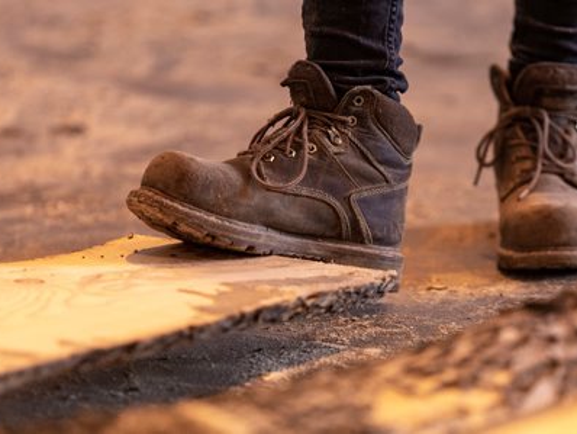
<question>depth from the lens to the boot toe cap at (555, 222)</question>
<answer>1.79 metres</answer>
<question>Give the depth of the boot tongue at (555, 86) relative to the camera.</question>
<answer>1.87 metres</answer>
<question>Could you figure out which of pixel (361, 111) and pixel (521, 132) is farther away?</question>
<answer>pixel (521, 132)</answer>
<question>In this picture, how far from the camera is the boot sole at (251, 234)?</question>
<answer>1.57 metres</answer>
